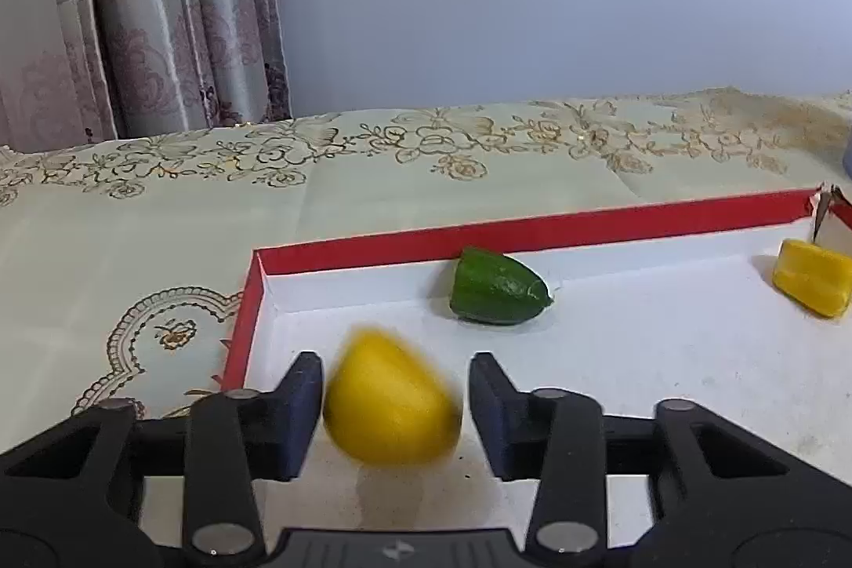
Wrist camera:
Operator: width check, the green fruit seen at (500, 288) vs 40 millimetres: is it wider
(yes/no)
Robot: no
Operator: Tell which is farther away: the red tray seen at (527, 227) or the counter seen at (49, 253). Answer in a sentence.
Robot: I'd go with the counter.
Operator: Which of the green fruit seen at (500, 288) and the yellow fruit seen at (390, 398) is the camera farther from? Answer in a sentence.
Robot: The green fruit is the farther one.
